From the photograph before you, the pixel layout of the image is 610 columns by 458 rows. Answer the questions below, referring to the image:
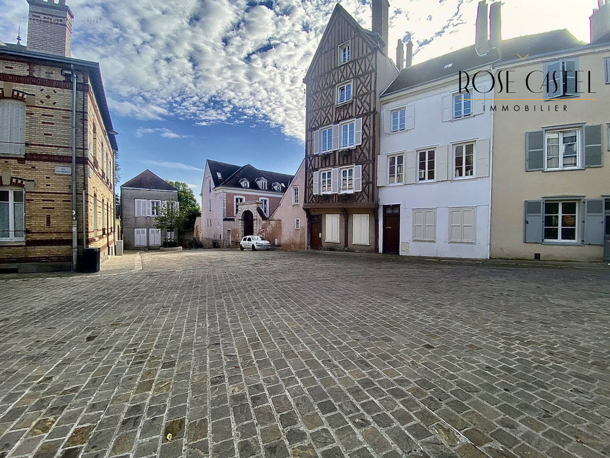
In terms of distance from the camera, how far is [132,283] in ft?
26.5

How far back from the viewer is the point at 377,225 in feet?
55.4

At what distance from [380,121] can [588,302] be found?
1409 centimetres

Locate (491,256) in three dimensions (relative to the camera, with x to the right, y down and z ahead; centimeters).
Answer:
(888, 130, 1301)

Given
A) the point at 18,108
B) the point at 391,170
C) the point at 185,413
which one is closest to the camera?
the point at 185,413

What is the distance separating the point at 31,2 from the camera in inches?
434

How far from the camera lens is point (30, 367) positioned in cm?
306

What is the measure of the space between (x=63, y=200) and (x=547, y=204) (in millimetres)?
19647

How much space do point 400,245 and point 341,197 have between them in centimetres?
486

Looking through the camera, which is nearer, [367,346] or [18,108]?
[367,346]

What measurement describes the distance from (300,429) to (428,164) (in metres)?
15.6

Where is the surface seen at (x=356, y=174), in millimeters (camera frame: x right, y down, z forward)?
(3291, -3472, 17344)

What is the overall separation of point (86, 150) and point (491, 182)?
17320 millimetres

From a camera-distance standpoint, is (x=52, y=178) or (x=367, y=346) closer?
(x=367, y=346)

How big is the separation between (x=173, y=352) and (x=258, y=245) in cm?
2023

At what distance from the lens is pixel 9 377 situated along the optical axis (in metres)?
2.86

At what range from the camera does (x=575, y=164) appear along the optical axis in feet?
38.1

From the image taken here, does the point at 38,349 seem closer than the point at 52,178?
Yes

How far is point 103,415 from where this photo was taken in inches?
90.0

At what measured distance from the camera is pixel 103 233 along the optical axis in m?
14.6

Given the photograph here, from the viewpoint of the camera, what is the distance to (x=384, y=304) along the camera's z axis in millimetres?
5477

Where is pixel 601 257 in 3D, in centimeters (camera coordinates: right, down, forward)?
(1184, 113, 1089)

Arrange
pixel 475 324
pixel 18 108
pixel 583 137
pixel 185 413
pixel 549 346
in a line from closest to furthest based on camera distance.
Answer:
pixel 185 413 → pixel 549 346 → pixel 475 324 → pixel 18 108 → pixel 583 137
